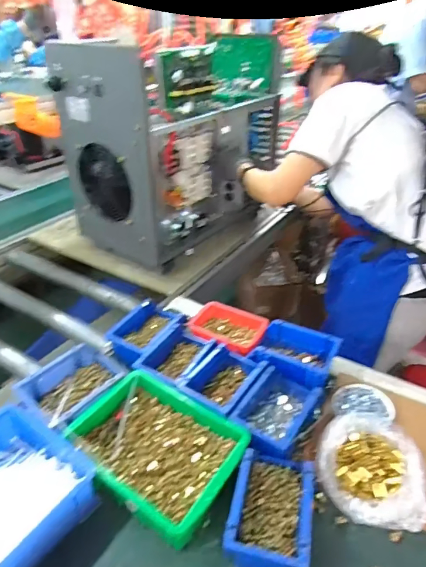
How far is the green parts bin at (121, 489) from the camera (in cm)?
64.9
